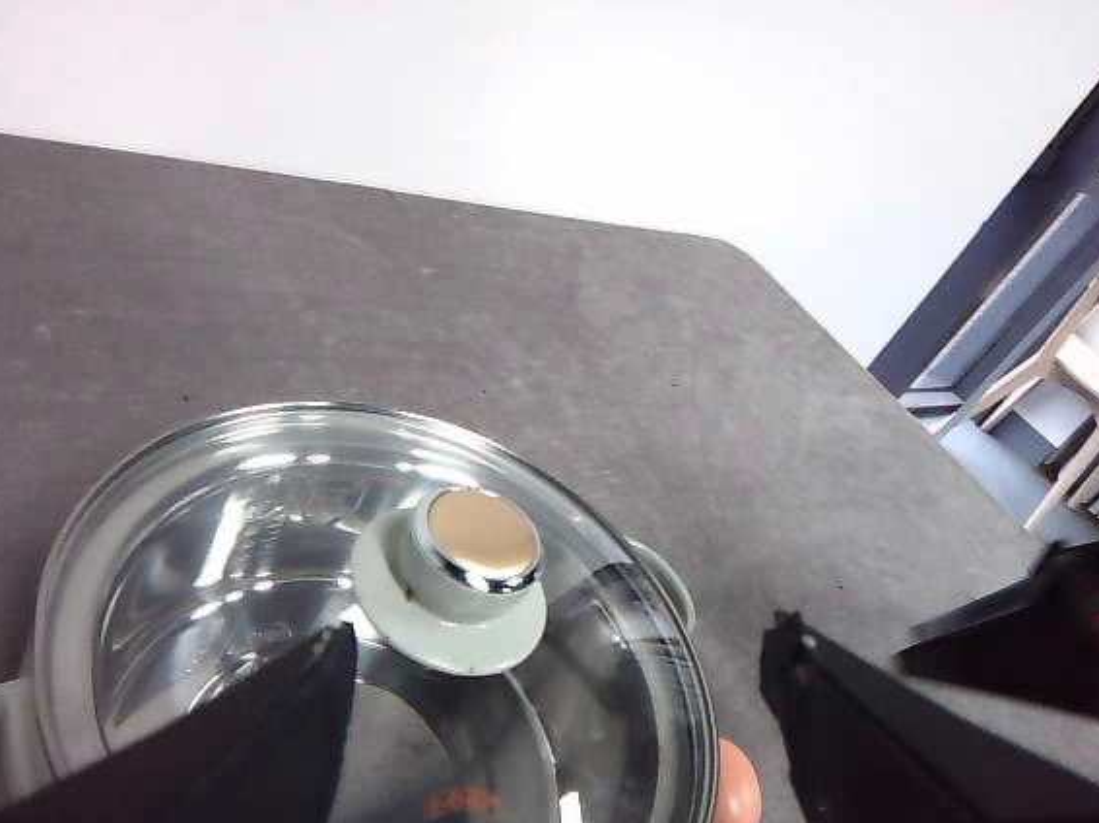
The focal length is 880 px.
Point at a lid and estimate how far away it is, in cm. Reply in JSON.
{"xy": [529, 777], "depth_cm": 38.9}
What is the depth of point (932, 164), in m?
1.271
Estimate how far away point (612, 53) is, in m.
0.861
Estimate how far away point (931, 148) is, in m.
1.241
